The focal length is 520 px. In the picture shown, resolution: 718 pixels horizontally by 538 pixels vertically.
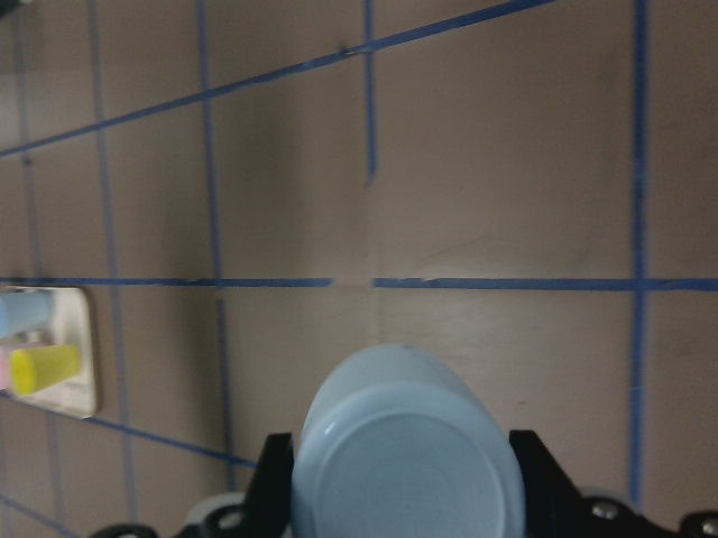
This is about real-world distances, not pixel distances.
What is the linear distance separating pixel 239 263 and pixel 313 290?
12.1 cm

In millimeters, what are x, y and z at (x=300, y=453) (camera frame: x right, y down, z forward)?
(-16, 49, 137)

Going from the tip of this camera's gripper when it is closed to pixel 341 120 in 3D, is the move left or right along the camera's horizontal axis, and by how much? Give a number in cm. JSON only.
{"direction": "left", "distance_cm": 3.3}

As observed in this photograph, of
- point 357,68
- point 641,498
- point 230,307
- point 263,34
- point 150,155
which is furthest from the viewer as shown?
point 150,155

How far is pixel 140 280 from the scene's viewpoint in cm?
77.3

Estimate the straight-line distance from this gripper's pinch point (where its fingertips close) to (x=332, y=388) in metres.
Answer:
0.029

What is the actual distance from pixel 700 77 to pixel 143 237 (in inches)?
27.06

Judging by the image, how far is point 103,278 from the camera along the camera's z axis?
0.824m

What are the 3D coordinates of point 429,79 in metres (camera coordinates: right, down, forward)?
(0.064, -0.179, 0.491)

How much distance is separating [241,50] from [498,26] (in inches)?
12.22

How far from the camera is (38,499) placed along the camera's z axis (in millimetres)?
1028

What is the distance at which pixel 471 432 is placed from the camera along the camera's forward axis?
5.45 inches

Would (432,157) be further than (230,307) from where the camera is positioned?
No

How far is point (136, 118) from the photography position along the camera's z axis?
73.8 centimetres

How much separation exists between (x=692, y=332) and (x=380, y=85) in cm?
35.1

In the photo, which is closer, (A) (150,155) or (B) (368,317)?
(B) (368,317)

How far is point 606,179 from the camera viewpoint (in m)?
0.418

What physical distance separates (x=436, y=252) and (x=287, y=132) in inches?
8.87

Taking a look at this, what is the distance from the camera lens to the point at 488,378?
491mm

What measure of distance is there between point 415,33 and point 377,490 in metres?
0.458

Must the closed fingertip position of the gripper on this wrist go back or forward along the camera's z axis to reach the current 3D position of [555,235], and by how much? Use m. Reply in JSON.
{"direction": "forward", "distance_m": 0.284}

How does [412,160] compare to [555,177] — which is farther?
[412,160]

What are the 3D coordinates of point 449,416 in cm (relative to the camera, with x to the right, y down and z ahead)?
(2.4, 4.0, 14.0)

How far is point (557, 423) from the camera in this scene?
461 mm

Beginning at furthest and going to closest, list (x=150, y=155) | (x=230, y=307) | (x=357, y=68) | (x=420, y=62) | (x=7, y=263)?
1. (x=7, y=263)
2. (x=150, y=155)
3. (x=230, y=307)
4. (x=357, y=68)
5. (x=420, y=62)

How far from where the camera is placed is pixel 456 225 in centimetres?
49.2

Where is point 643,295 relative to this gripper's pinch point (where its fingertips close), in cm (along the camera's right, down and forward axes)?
(21.2, -3.7, 25.3)
